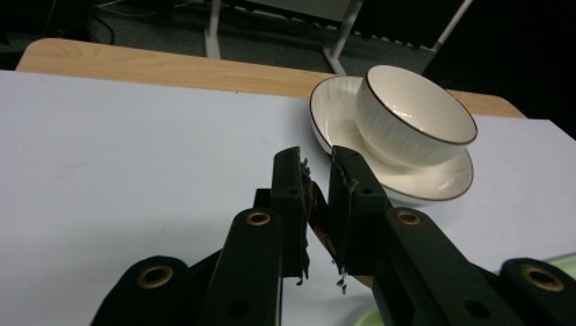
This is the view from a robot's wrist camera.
> Along the optical axis, what's the offset from the white bowl at pixel <413, 114> to the point at <385, 57>?
Depth difference is 189.5 cm.
> Please report the distance between the lens and the point at <109, 19>.
It's about 148.8 cm away.
> The point at <554, 261> is it farther from camera than the point at <76, 235>? (Y/N)
Y
> Which one's further back, the point at <454, 139> or the point at <113, 30>?
The point at <113, 30> is further away.
